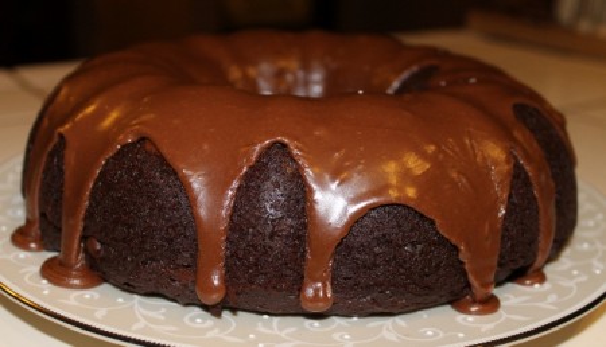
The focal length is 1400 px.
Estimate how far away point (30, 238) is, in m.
0.681
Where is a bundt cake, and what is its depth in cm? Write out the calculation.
Position in the image: (299, 176)
Edges: (24, 168), (574, 180)
Size in the image = sqrt((574 - 24)**2 + (180 - 168)**2) = 550 px
Actual size ~ 25.0 cm
Distance = focal length * actual size / size in the image = 1400 * 25.0 / 550 = 63.6 cm
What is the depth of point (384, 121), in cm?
63.6
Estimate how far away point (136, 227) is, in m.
0.635
